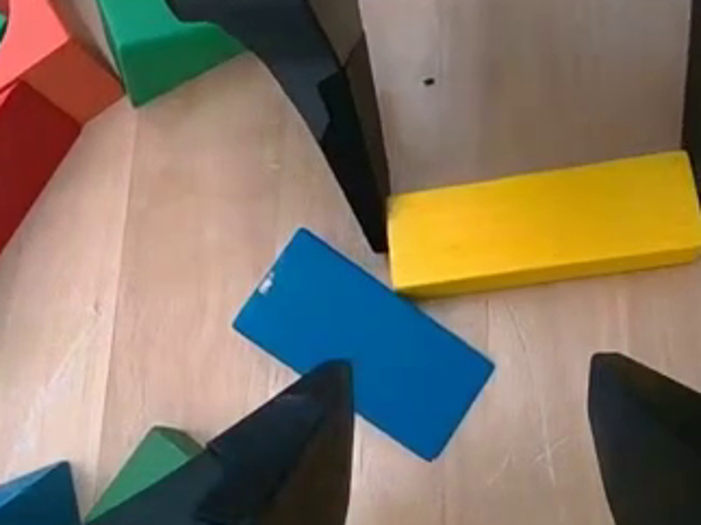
If a scanner read this picture from top to bottom, which of the yellow bar or the flat blue block at pixel (365, 341) would get scanned first?
=> the yellow bar
In image coordinates where y increases downward, which object has the smaller y value: the yellow bar or the flat blue block at pixel (365, 341)?
=> the yellow bar
